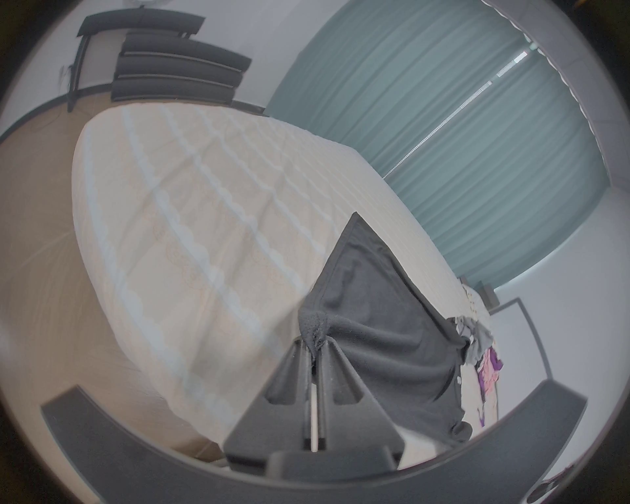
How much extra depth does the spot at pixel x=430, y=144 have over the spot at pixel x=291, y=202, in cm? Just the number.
84.9
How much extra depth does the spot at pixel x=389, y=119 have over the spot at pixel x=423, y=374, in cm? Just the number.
95.8
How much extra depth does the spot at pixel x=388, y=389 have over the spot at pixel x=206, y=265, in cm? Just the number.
3.6
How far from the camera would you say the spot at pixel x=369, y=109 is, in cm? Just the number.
122.8
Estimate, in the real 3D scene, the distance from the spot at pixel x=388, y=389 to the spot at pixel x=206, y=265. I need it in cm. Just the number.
27.5
